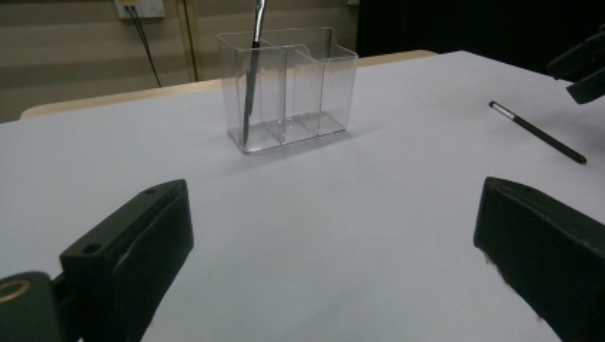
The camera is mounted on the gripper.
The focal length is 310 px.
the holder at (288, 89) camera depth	0.286 m
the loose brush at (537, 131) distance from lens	0.367 m
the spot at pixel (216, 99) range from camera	0.411 m
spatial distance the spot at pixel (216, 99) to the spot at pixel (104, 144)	0.149 m
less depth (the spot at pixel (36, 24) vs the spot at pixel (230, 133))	The spot at pixel (230, 133)
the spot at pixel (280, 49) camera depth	0.261 m
